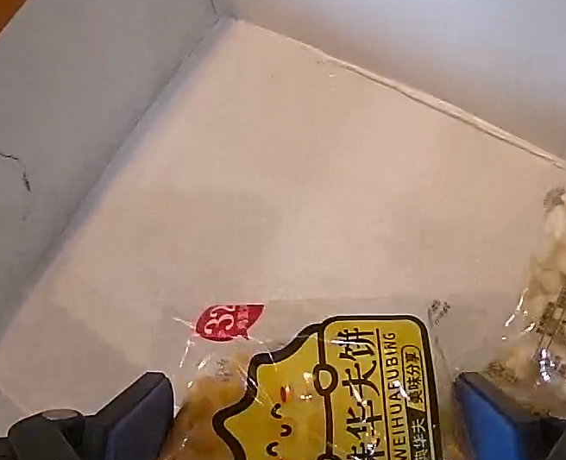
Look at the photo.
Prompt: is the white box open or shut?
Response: open

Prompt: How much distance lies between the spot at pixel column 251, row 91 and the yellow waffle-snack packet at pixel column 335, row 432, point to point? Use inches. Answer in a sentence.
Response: They're about 7.3 inches apart.

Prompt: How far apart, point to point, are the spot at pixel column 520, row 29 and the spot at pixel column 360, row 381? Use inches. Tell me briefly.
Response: Somewhere around 5.6 inches.

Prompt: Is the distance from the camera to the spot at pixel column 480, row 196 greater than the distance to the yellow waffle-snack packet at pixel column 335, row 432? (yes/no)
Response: Yes.

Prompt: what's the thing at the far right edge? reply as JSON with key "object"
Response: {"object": "clear plastic packet with pale contents"}

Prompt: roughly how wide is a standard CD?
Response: about 12 cm

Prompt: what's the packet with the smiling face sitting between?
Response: the two gripper fingers

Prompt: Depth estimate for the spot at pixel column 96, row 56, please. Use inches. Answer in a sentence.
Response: It's 9.7 inches away.

